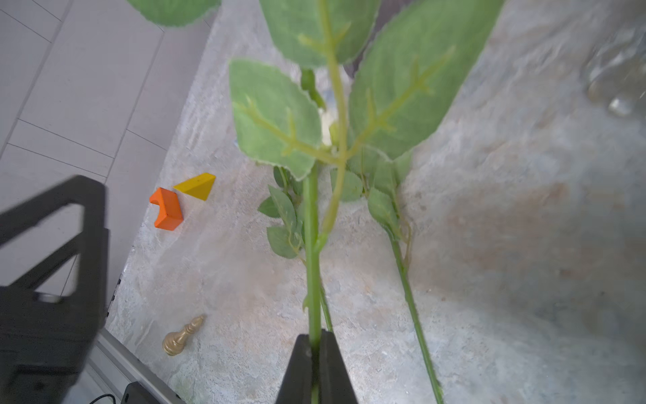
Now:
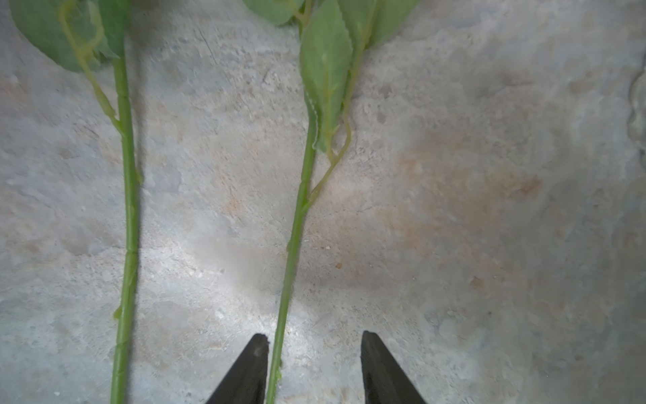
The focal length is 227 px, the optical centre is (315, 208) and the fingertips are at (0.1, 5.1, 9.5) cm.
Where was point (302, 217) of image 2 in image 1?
[405, 277]
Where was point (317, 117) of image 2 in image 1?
[388, 227]
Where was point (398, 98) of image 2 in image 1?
[427, 194]
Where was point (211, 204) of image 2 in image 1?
[357, 290]
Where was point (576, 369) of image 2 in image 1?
out of view
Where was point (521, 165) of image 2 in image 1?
[537, 182]
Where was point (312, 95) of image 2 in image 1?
[381, 220]
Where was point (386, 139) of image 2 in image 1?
[432, 216]
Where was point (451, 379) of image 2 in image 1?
[611, 368]
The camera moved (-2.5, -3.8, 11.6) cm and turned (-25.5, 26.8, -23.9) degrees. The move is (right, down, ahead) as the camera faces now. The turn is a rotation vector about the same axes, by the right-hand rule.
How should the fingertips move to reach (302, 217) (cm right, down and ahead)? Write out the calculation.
Same point in image 1: (405, 277)
Lens distortion: small, but non-square pixels can throw off triangulation
Depth by eye ≈ 12.9 cm
Right of the camera = (x − centre x) × depth ÷ focal length = (302 − 315) × 12.9 ÷ 227 = -0.7 cm
Down from the camera = (y − centre y) × depth ÷ focal length = (217 − 208) × 12.9 ÷ 227 = 0.5 cm
From the fingertips = (right, down, depth) − fingertips = (-0.7, 0.5, 12.9) − (0.1, 5.1, 9.5) = (-0.8, -4.6, 3.4) cm
If I closed now, would that point be between the fingertips? no
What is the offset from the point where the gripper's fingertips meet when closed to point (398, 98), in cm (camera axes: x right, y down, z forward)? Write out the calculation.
Same point in image 1: (427, 194)
Lens distortion: small
Corrected for the turn = (427, 194) rotated by (25.5, -26.8, 23.9) degrees = (336, 118)
Disparity in x = 336 − 398 = -62 px
Pixels from centre = 336 − 315 = 21 px
Depth = (focal length × move right − pixels from centre × move ahead) ÷ disparity = (227 × (-2.5) − 21 × 11.6) ÷ (-62) = (-567.5 − 243.6) ÷ (-62) = -811.1 ÷ (-62) = 13.1 cm
Right of the camera ≈ 4.8 cm
Down from the camera ≈ -5.9 cm
From the fingertips = (right, down, depth) − fingertips = (4.8, -5.9, 13.1) − (0.1, 5.1, 9.5) = (4.7, -11.0, 3.6) cm
If I closed now, would that point be between the fingertips? no
